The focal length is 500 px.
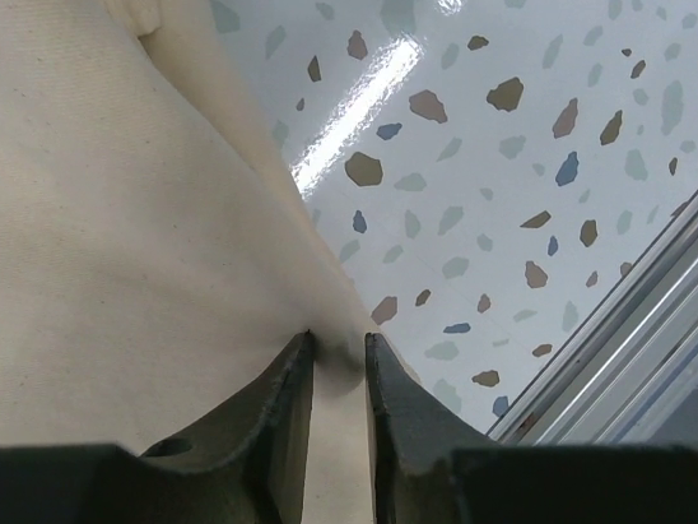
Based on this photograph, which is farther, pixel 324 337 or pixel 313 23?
pixel 313 23

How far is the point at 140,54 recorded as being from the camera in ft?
0.41

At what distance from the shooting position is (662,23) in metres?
0.24

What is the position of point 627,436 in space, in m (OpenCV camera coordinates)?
(0.200, 0.126, 0.348)

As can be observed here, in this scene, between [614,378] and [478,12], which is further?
[614,378]

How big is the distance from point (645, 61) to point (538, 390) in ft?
0.65

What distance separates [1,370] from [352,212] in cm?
14.3

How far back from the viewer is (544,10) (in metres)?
0.22

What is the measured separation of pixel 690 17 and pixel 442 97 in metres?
0.14

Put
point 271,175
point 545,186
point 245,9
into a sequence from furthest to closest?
point 545,186, point 245,9, point 271,175

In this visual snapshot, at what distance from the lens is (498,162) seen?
9.56 inches

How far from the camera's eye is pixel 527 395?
30.7 centimetres

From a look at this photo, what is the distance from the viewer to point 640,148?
0.27m

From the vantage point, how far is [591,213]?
271mm

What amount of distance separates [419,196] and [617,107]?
11.8cm

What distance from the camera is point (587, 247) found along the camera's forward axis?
0.28m

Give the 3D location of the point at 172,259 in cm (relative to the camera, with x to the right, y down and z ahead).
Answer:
(-4.9, -0.1, 14.1)

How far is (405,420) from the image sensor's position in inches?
3.28

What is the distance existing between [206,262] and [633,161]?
240mm

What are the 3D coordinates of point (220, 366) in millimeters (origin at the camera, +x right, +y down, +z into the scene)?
(-40, 33, 158)

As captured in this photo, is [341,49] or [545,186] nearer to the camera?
[341,49]

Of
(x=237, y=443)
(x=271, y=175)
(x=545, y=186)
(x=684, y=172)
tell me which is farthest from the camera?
(x=684, y=172)

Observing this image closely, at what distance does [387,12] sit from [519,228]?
0.13 m
